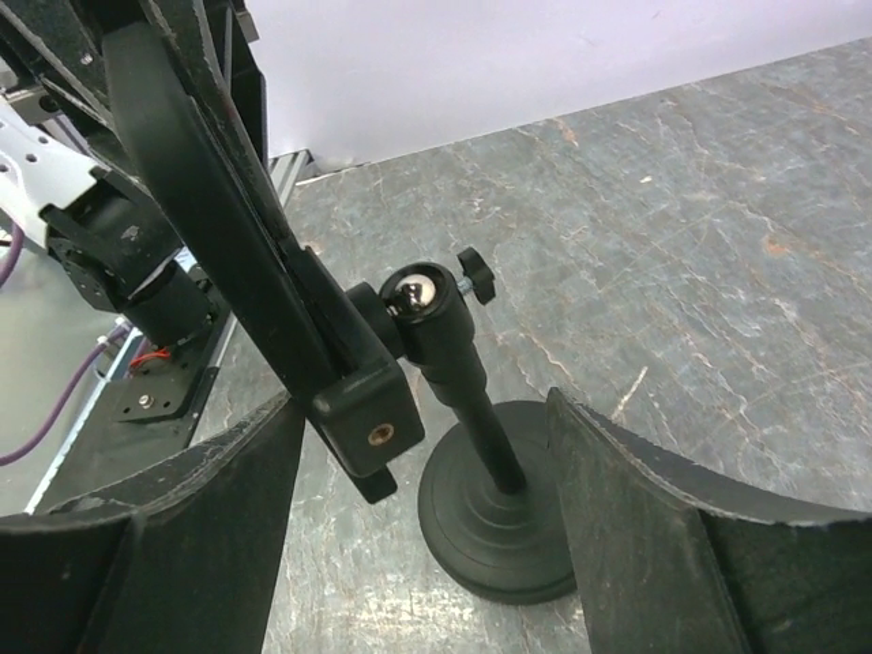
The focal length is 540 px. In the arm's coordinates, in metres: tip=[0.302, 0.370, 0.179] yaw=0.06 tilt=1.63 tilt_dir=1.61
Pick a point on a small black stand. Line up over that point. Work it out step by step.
Small black stand: pixel (488, 507)
Where the gripper would land: (426, 402)
Gap right in the picture ≈ -0.007 m (measured in the arm's xy plane; from this camera angle, the point appears right of the landing spot)
Gap up in the picture ≈ 0.038 m (measured in the arm's xy plane; from this camera angle, the point appears below the landing spot)
Picture right, in the arm's axes = (cos(yaw), sin(yaw)) = (cos(0.06), sin(0.06)) = (0.998, 0.060)
Picture up, in the arm's axes = (-sin(yaw), cos(yaw)) = (-0.060, 0.998)
Move = gap right × picture right + gap up × picture up = -0.007 × (0.998, 0.060) + 0.038 × (-0.060, 0.998) = (-0.009, 0.038) m
Target = tip + move = (0.302, 0.370) + (-0.009, 0.038) = (0.293, 0.408) m
Distance to move = √((-0.009)² + 0.038²) = 0.039 m
Lined up to begin with (within 0.02 m)? 0.039 ≥ 0.02, so no
